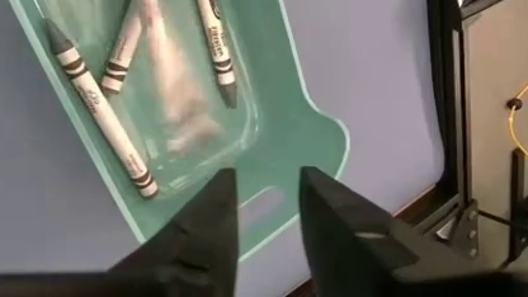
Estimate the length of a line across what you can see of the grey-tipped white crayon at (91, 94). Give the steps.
True size ≈ 9.1 cm
Edge pixels: (46, 19), (152, 195)
Size in the image = √((152 − 46)² + (195 − 19)²) = 205 px
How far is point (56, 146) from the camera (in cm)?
18.2
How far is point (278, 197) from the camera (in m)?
0.20
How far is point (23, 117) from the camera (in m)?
0.17
